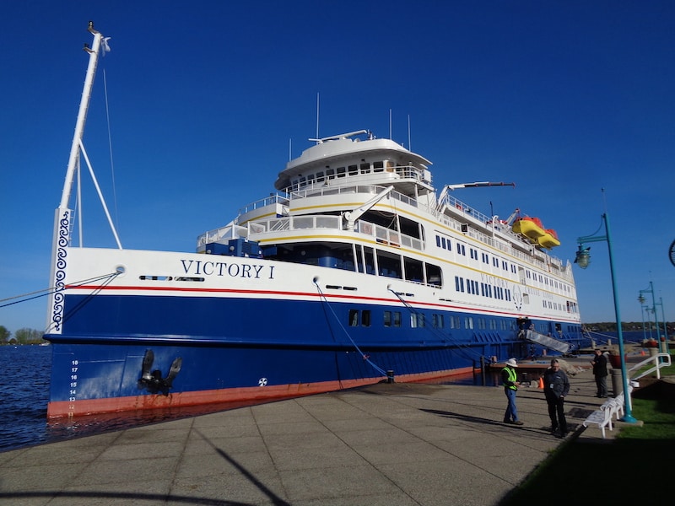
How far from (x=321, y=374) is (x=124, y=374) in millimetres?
5762

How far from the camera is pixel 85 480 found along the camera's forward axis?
18.8ft

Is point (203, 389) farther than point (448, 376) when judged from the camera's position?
No

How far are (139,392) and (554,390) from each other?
386 inches

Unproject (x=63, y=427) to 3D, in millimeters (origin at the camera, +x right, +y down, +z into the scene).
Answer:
(-6514, 4145, 10953)

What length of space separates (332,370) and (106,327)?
6832 mm

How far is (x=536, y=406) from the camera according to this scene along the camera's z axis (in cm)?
1133

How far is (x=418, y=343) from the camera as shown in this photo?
61.0ft

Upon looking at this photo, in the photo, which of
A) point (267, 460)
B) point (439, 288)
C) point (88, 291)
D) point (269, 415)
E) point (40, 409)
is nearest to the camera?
point (267, 460)

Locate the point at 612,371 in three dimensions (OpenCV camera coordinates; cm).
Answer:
(671, 289, 1121)

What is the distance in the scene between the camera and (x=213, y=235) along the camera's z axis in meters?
17.6

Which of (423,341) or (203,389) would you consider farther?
(423,341)

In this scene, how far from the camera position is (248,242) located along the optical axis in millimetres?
14953

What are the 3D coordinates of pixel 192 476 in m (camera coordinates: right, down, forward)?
(-1.84, 2.84, 5.87)

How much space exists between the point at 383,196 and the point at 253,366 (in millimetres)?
8392

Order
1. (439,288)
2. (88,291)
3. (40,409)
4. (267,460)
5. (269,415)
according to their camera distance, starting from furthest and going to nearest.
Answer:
1. (439,288)
2. (40,409)
3. (88,291)
4. (269,415)
5. (267,460)

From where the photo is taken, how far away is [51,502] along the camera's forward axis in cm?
504

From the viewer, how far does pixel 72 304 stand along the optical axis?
456 inches

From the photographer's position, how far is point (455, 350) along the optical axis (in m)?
21.8

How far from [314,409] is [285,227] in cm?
805

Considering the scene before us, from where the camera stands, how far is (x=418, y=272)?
22266mm

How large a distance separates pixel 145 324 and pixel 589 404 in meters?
11.6

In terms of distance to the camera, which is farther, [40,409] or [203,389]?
[40,409]
